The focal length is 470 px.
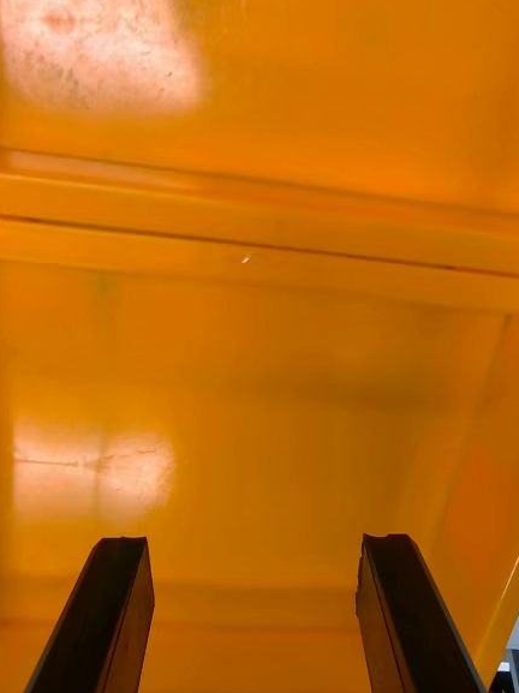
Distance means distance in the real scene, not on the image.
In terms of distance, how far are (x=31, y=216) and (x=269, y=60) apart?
0.126m

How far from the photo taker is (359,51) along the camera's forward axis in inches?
8.22

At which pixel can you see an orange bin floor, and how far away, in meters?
[272, 412], 0.277 meters

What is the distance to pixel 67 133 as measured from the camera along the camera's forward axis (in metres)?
0.214

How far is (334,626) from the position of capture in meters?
0.350

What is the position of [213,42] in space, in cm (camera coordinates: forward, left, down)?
(20.4, 2.1, -13.5)

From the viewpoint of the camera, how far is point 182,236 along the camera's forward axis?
17.4 cm

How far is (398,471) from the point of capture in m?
0.300

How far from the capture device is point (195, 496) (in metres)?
0.297

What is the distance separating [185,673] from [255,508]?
12.0 centimetres

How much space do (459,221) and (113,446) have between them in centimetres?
22.4

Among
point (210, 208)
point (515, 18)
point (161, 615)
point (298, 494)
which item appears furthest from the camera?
point (161, 615)

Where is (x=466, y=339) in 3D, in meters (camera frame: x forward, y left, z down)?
(0.268, -0.118, -0.004)

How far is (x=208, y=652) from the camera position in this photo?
327 mm

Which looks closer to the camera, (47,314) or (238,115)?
(238,115)

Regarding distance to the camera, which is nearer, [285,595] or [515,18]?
[515,18]

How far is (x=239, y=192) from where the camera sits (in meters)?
0.216

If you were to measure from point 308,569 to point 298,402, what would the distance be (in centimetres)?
13.1
